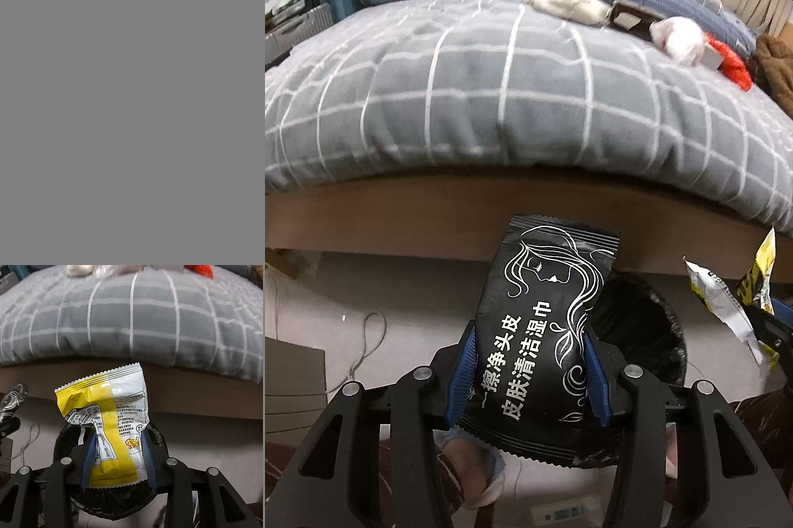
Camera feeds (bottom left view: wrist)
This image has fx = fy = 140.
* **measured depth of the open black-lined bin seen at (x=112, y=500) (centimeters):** 28.9
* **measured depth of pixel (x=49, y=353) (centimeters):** 16.8
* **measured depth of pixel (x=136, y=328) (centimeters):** 13.9
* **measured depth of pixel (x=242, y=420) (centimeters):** 54.3
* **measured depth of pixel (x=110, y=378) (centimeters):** 10.8
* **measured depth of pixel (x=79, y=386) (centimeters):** 10.3
